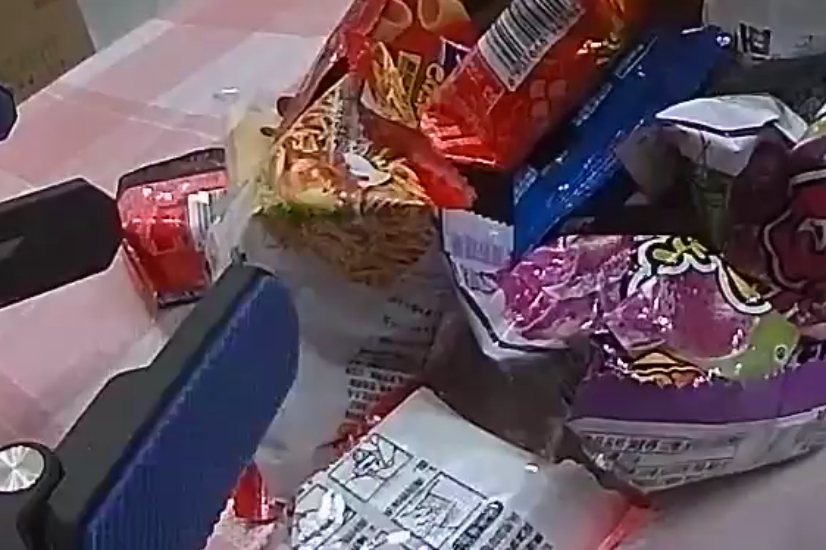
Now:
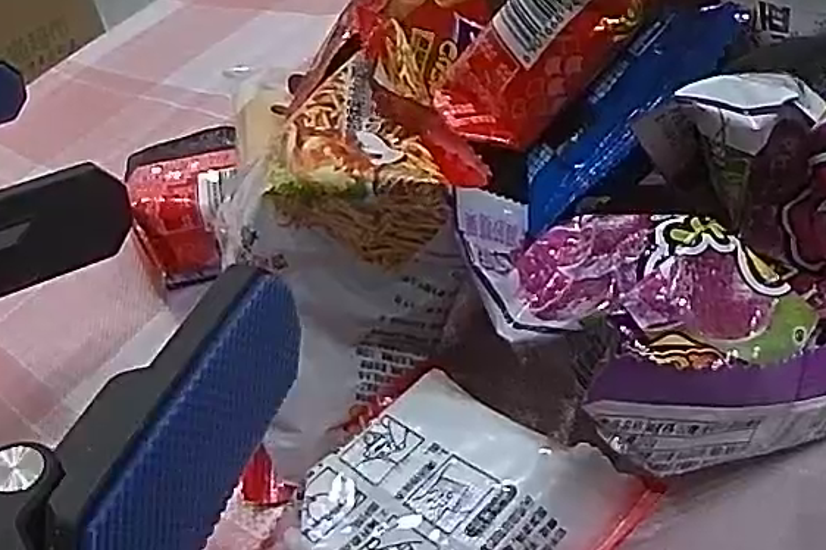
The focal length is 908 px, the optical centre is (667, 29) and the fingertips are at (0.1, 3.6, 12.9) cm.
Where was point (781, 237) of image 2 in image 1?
[762, 256]
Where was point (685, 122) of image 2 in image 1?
[667, 144]
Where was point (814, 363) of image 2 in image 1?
[796, 381]
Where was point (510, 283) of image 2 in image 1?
[496, 303]
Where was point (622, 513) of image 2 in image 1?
[607, 529]
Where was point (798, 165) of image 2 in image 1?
[779, 186]
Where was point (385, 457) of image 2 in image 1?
[374, 473]
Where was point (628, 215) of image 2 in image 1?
[611, 235]
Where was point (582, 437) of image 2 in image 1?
[567, 454]
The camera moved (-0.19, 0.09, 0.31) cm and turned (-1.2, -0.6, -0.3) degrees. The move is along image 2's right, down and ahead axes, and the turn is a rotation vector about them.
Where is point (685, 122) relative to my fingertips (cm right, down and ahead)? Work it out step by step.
Match in image 1: (667, 144)
Lens distortion: small
Corrected for the turn = (667, 144) rotated by (1.2, 0.6, 0.3) degrees = (676, 125)
Disparity in x = 676 - 685 = -9 px, too small to triangulate
Estimated depth ≈ 20.4 cm
Right of the camera = (x - centre x) × depth / focal length = (685 - 667) × 20.4 / 908 = 0.4 cm
Down from the camera = (y - centre y) × depth / focal length = (122 - 29) × 20.4 / 908 = 2.1 cm
Offset = (right, down, depth) - fingertips = (0.4, 2.1, 20.4) - (0.1, 3.6, 12.9) = (0.3, -1.5, 7.5) cm
Between the fingers? no
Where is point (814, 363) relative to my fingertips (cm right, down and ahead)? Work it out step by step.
Match in image 1: (796, 381)
Lens distortion: too large to triangulate
Estimated depth ≈ 17.9 cm
Right of the camera ≈ 3.1 cm
Down from the camera ≈ 7.0 cm
Offset = (right, down, depth) - fingertips = (3.1, 7.0, 17.9) - (0.1, 3.6, 12.9) = (3.0, 3.4, 5.0) cm
Between the fingers? no
